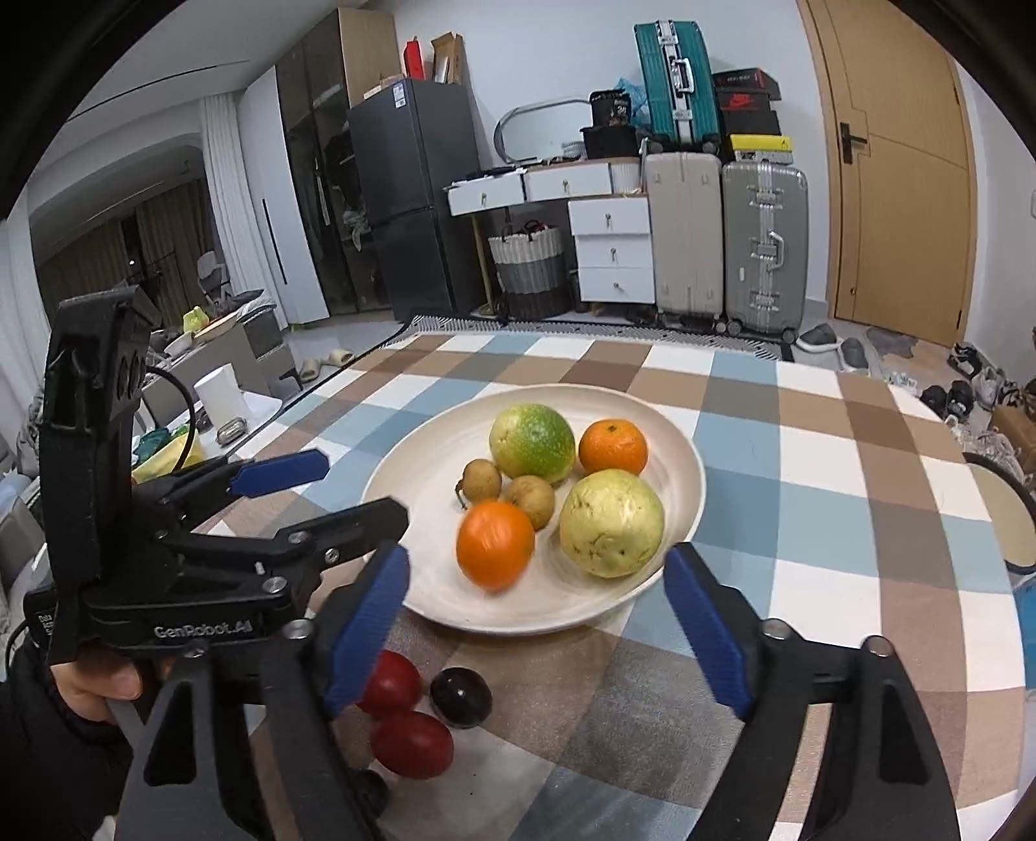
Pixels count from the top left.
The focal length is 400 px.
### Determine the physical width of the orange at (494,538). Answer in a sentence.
The width across the orange at (494,538) works out to 3.5 cm.

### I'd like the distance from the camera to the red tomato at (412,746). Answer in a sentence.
The red tomato at (412,746) sits 10.7 cm from the camera.

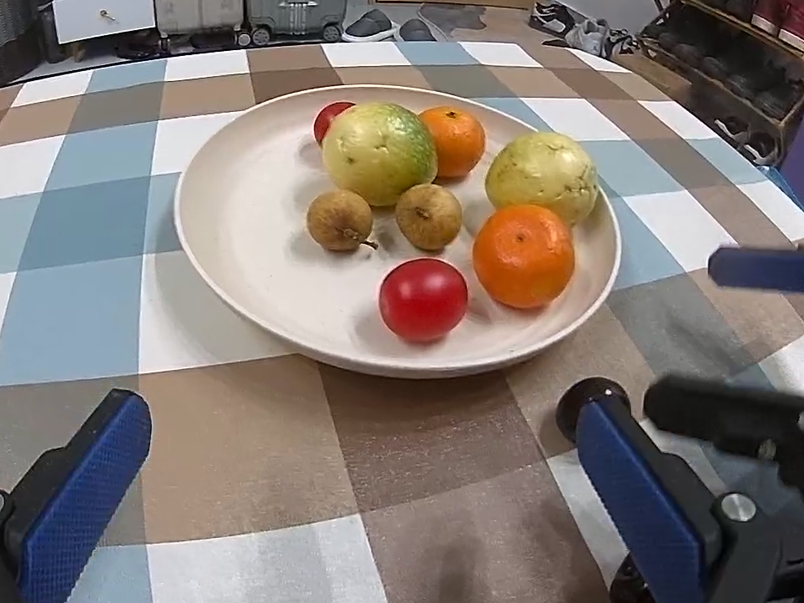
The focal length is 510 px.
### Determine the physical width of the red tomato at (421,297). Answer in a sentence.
The width across the red tomato at (421,297) works out to 3.1 cm.

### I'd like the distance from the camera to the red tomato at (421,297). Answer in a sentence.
The red tomato at (421,297) sits 17.0 cm from the camera.

